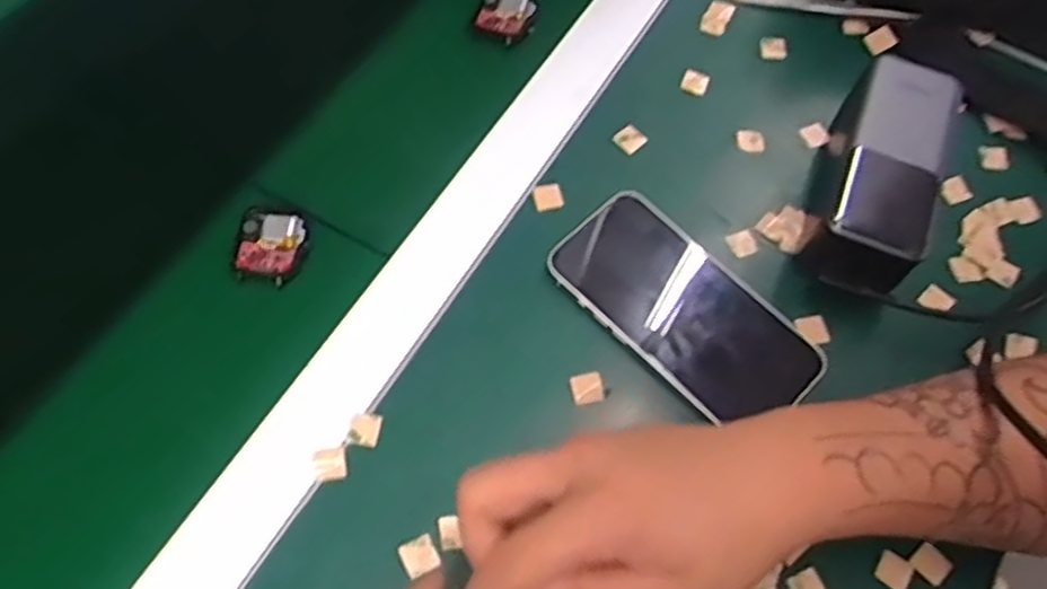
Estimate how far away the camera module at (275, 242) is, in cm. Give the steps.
Edge pixels: (277, 209), (277, 287)
Physical size parallel to the image plane ≈ 4.2 cm
Apparent size = 287 - 209 = 78 px
Focal length ≈ 790 px
Distance = focal length × physical size / apparent size = 790 × 4.2 / 78 = 42.5 cm
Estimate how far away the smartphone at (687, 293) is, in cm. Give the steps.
Edge pixels: (582, 222), (789, 405)
Physical size parallel to the image plane ≈ 14.7 cm
Apparent size = √((789 - 582)² + (405 - 222)²) = 276 px
Distance = focal length × physical size / apparent size = 790 × 14.7 / 276 = 42.1 cm
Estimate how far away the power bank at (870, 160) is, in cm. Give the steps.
Edge pixels: (905, 60), (853, 289)
Physical size parallel to the image plane ≈ 13.1 cm
Apparent size = √((905 - 853)² + (289 - 60)²) = 235 px
Distance = focal length × physical size / apparent size = 790 × 13.1 / 235 = 44.0 cm
